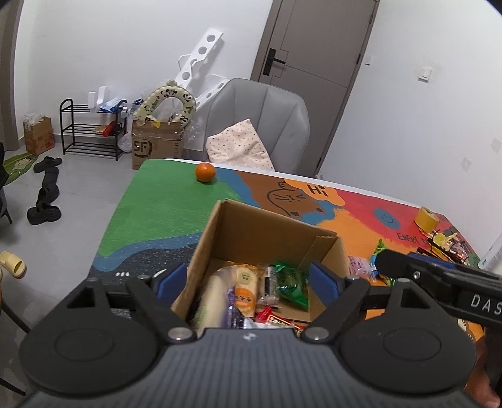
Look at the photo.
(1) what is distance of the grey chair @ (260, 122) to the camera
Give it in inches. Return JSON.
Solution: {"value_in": 41.8}
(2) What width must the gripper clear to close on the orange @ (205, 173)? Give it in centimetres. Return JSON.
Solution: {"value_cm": 4.3}
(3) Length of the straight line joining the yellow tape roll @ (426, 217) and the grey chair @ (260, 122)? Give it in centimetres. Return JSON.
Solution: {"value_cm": 82.0}
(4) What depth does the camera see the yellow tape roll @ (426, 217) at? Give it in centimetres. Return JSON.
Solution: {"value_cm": 57.1}
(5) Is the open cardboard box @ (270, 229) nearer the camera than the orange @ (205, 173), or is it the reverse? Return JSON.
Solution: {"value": "open cardboard box"}
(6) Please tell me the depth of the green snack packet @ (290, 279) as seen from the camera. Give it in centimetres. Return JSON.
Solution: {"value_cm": 28.8}
